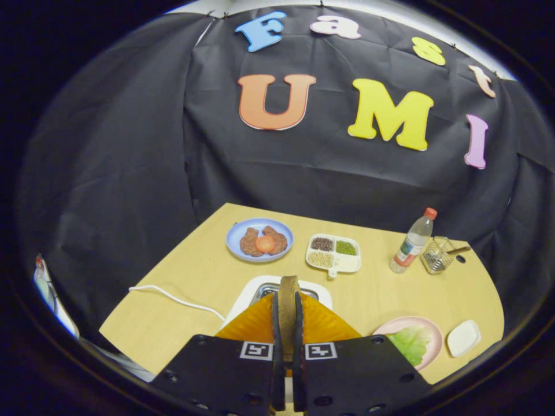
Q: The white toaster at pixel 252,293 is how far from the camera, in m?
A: Roughly 0.220 m.
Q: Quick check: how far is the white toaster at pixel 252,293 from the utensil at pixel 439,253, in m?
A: 0.559 m or so.
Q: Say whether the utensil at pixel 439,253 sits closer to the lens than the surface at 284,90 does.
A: yes
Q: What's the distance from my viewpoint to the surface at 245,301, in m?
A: I'd say 0.205 m.
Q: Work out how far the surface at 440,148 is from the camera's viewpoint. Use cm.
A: About 53.6 cm from the camera.
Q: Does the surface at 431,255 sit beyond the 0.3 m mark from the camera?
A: yes
